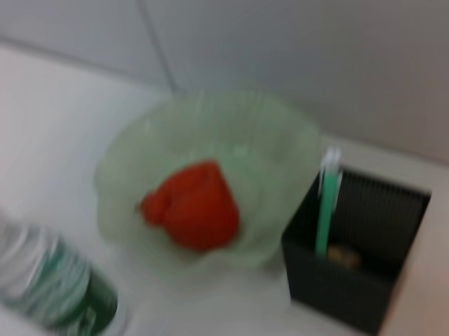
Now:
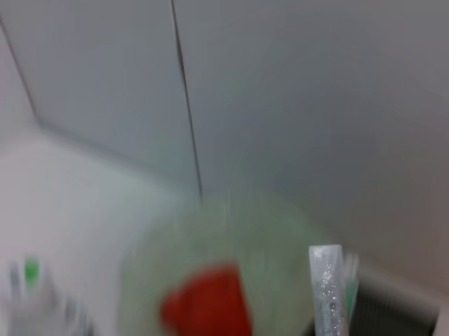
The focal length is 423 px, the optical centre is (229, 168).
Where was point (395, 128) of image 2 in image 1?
out of view
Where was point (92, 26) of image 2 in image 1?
out of view
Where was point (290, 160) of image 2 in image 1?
[263, 12]
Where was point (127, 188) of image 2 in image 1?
[91, 63]
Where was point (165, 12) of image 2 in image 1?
out of view
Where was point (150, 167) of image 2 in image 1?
[109, 37]
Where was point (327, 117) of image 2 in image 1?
out of view
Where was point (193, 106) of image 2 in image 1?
out of view
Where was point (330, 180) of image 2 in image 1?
[311, 31]
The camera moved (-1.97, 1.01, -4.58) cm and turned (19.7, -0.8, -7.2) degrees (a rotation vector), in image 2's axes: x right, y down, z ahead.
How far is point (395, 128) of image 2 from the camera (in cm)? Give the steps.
Match in image 1: out of view, so can't triangulate
Depth by eye ≈ 35.9 cm
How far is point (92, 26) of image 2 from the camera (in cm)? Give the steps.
Match in image 1: out of view, so can't triangulate
Depth by eye ≈ 56.1 cm
